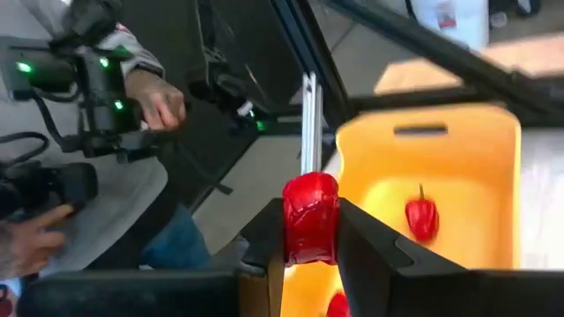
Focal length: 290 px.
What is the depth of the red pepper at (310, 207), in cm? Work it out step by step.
Actual size ≈ 3.0 cm
Edge pixels: (309, 173), (314, 261)
Size in pixels = √((314 - 309)² + (261 - 173)²) = 88 px
Distance = focal length × actual size / size in pixels = 290 × 3.0 / 88 = 9.9 cm
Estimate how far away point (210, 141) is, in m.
2.161
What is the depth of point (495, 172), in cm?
23.7
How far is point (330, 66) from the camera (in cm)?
35.8
